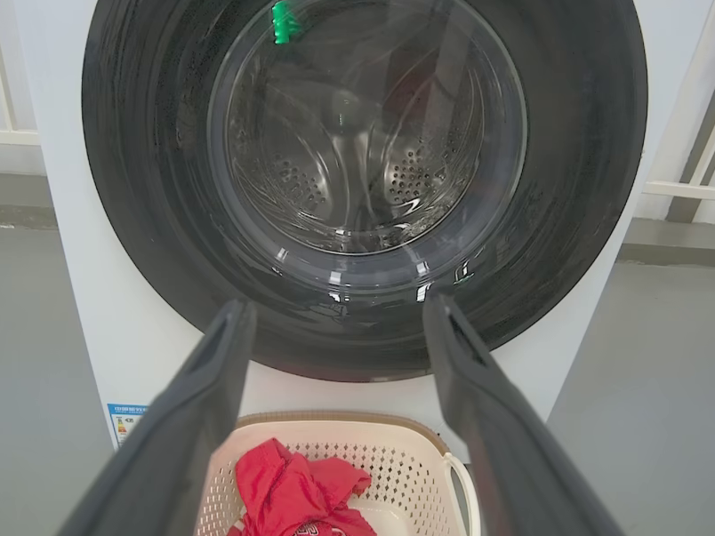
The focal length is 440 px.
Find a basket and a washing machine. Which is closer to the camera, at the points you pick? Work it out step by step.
Basket: pixel (410, 506), depth: about 54.5 cm
Washing machine: pixel (355, 101), depth: about 41.5 cm
Comparison: 41.5 < 54.5
Closer: washing machine
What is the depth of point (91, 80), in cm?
32.7
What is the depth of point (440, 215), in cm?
47.0
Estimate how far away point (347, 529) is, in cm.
46.5
